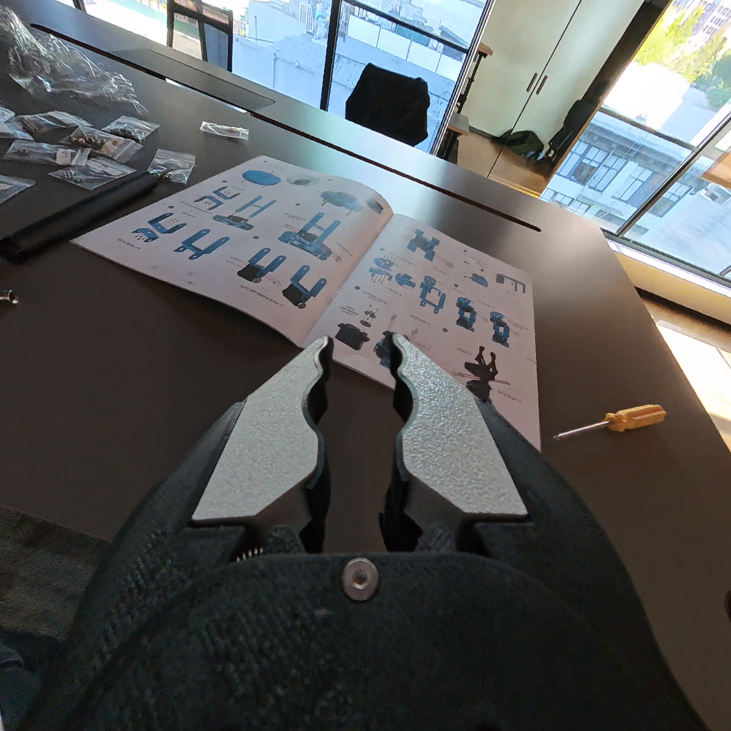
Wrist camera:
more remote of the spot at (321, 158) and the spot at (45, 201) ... The spot at (321, 158).
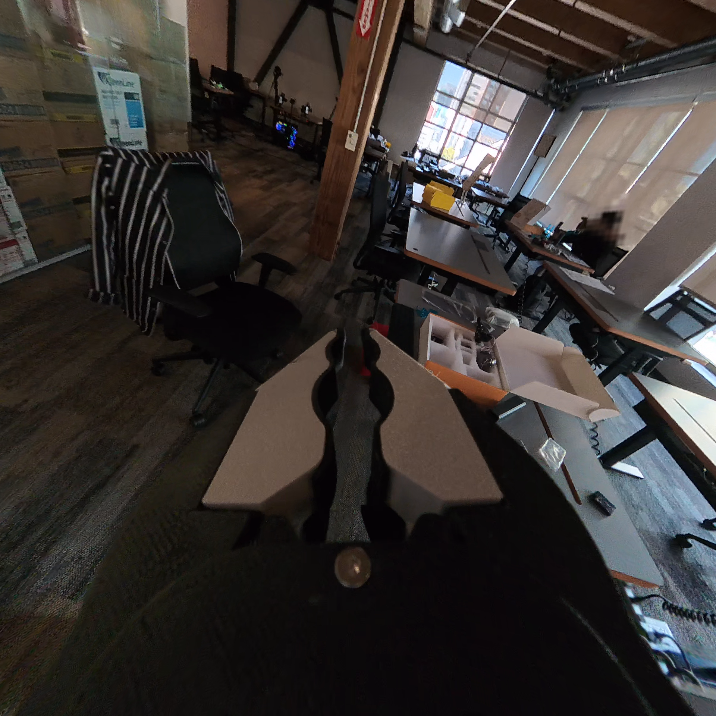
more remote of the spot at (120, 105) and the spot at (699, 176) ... The spot at (699, 176).
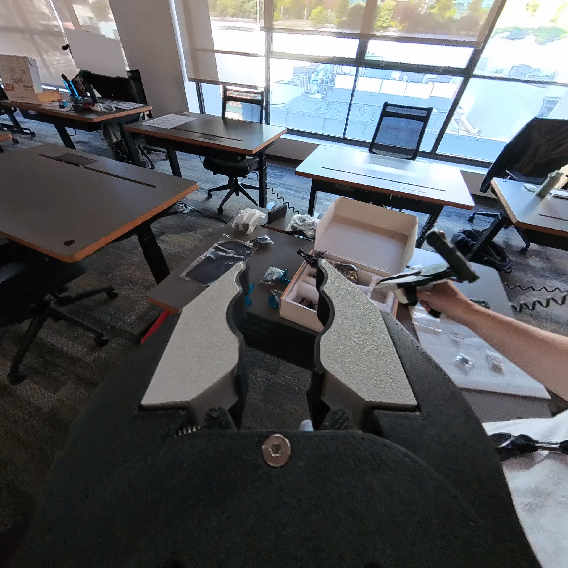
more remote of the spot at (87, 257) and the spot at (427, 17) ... The spot at (427, 17).
